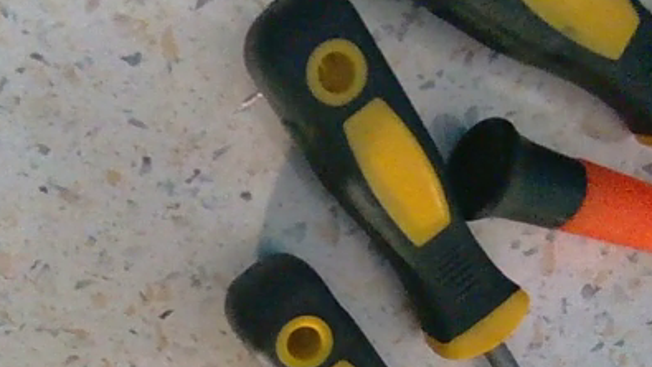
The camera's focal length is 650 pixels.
If the robot visits the black-and-yellow tool handle seen at (317, 65) first and then the orange-and-black screwdriver seen at (504, 176), which way does it travel between them, left or right?
Right
If something is placed just left of the black-and-yellow tool handle seen at (317, 65) in the picture, is it on the side of the black-and-yellow tool handle seen at (317, 65) that faces the orange-and-black screwdriver seen at (504, 176)?
No
